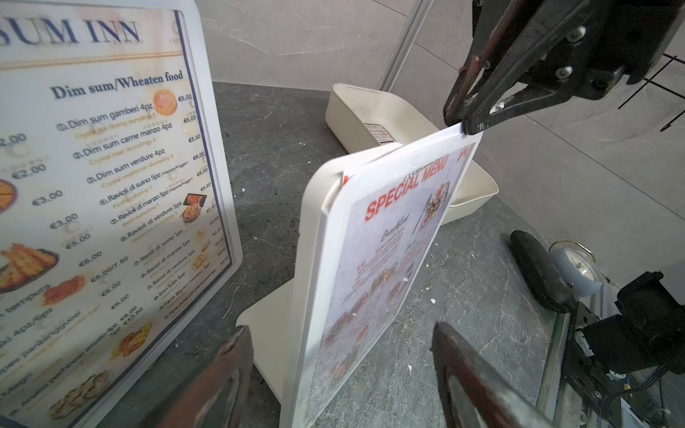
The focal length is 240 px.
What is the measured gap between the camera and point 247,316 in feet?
0.747

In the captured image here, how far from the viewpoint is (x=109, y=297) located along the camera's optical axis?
0.463 ft

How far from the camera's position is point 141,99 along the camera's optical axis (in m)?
0.127

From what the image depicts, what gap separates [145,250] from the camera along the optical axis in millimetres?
154

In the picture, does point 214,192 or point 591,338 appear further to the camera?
point 591,338

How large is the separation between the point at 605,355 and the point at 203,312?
1.776 ft

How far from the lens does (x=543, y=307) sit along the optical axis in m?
0.417

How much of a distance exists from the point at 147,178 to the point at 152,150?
0.016 metres

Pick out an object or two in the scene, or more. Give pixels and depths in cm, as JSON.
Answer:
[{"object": "DIM SUM INN menu", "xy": [111, 167], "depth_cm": 12.3}, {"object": "red-headed SPECIAL MENU sheet", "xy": [392, 237], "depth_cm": 13.4}]

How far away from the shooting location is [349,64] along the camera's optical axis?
723mm

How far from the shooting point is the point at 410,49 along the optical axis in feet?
2.636

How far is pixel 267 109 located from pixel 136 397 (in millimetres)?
455

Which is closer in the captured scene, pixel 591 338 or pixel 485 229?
pixel 591 338

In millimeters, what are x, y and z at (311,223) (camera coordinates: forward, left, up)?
(76, 10, -5)

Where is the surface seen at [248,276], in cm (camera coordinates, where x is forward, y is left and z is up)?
(25.7, 10.0, -7.3)

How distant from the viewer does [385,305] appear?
8.03 inches

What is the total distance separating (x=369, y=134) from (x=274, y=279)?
0.286 m

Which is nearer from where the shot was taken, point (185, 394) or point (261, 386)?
point (185, 394)
